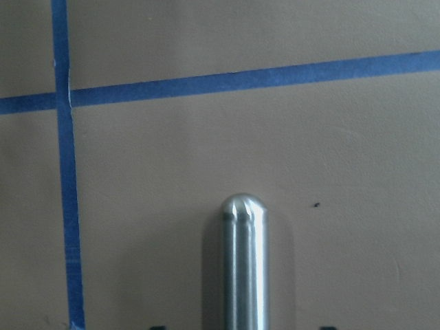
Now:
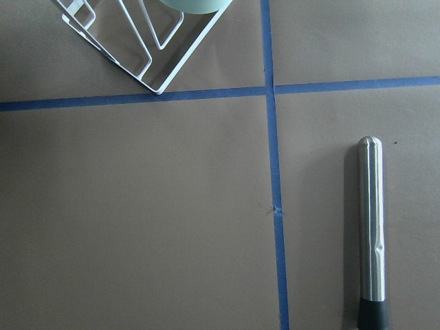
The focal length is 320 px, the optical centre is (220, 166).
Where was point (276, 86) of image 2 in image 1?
[73, 91]
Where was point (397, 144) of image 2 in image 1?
[321, 209]
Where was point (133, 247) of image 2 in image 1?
out of view
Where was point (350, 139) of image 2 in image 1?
[218, 195]
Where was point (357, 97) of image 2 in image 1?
[231, 107]
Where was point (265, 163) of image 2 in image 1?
[56, 240]
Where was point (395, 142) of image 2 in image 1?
[316, 204]
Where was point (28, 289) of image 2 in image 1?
out of view
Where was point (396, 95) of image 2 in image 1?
[318, 101]
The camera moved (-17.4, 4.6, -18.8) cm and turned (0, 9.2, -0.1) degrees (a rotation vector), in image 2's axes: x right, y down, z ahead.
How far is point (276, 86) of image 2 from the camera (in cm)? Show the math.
Same point in image 1: (73, 91)
Lens distortion: small
Corrected for the turn = (73, 91) rotated by (0, -9.2, 0.1) degrees = (5, 84)
Parallax in x = 5 - 276 = -271 px
Pixels from centre = 5 - 220 = -215 px
Depth = (focal length × move right - pixels from centre × move ahead) / parallax = (320 × (-17.4) - (-215) × (-18.8)) / (-271) = (-5568 - 4042) / (-271) = -9610 / (-271) = 35.5 cm
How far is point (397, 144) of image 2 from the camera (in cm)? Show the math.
Same point in image 1: (321, 209)
Lens distortion: small
Corrected for the turn = (321, 209) rotated by (0, -9.2, 0.1) degrees = (267, 208)
Parallax in x = 267 - 397 = -130 px
Pixels from centre = 267 - 220 = 47 px
Depth = (focal length × move right - pixels from centre × move ahead) / parallax = (320 × (-17.4) - 47 × (-18.8)) / (-130) = (-5568 - (-883.6)) / (-130) = -4684.4 / (-130) = 36.0 cm
